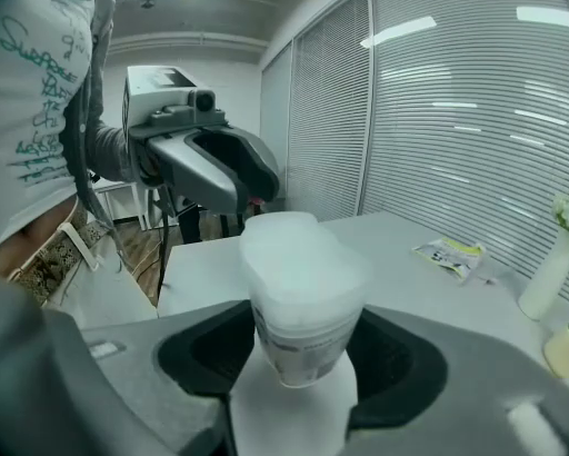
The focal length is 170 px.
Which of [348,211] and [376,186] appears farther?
[348,211]

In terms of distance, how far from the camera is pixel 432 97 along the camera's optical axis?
478 mm

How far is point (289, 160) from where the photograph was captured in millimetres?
1852

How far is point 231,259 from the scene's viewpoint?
444 mm

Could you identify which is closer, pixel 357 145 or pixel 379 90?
pixel 379 90

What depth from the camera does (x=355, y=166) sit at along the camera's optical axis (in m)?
1.039

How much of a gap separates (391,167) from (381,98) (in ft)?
1.408

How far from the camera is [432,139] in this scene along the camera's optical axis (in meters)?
0.553

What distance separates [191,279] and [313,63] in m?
1.859

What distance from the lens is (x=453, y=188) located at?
520 mm

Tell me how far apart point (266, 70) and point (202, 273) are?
308.8cm

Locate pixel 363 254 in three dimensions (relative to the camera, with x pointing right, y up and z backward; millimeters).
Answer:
(240, -82, -473)

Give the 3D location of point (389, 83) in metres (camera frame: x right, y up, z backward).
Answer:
(0.578, 0.819, -0.649)

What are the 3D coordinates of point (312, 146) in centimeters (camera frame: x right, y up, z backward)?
(25.0, 75.0, -141.8)

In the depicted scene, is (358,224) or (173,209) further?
(358,224)

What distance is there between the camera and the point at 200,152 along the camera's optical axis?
11.0 centimetres

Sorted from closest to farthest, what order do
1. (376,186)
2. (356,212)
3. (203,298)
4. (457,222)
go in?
(203,298)
(457,222)
(376,186)
(356,212)

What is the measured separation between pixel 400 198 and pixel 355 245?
1.768ft

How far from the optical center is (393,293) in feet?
1.051

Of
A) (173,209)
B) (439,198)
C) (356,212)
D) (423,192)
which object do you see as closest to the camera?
(173,209)

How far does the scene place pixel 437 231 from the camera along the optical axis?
62.7 centimetres

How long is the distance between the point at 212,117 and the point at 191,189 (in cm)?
10.3

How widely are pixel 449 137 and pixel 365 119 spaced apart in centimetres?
53.7
